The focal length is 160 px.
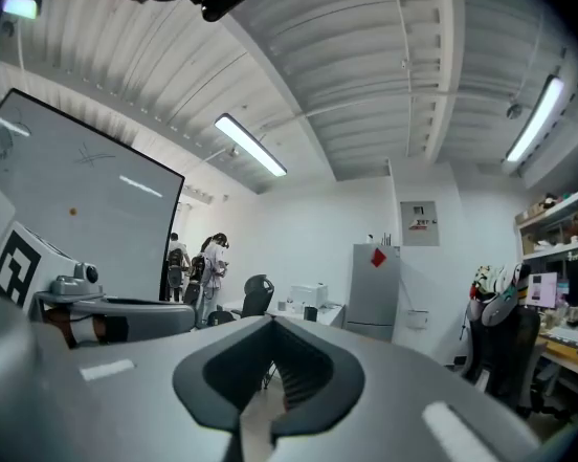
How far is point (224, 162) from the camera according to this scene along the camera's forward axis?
99.53 inches

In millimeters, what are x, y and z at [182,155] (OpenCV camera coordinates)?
(-1847, -1357, 2289)

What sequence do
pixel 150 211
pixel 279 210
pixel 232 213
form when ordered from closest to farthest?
pixel 150 211 < pixel 279 210 < pixel 232 213

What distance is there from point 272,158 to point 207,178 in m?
1.904

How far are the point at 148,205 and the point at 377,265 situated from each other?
200.1 centimetres

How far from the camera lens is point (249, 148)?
1683 millimetres

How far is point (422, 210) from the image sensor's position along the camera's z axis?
69.62 inches

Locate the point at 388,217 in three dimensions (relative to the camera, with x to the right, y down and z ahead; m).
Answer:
(1.455, -0.204, 2.113)

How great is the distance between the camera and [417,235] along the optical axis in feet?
5.719

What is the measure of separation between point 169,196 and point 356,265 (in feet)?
5.819

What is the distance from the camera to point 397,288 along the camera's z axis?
1444 mm

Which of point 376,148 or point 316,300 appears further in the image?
point 376,148

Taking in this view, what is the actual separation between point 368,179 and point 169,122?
10.177ft

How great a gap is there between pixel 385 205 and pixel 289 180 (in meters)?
1.746

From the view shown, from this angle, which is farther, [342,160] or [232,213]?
[232,213]

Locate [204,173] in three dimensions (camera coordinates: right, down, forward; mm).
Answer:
(-1674, -1177, 2820)

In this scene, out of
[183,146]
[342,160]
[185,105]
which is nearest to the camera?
[185,105]

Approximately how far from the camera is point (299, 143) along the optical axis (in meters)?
2.101

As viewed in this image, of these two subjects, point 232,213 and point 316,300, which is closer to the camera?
point 316,300

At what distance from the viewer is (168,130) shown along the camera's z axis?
1572 mm

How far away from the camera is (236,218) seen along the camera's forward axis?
344.5cm

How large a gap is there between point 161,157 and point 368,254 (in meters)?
3.652

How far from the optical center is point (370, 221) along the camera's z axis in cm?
222.3
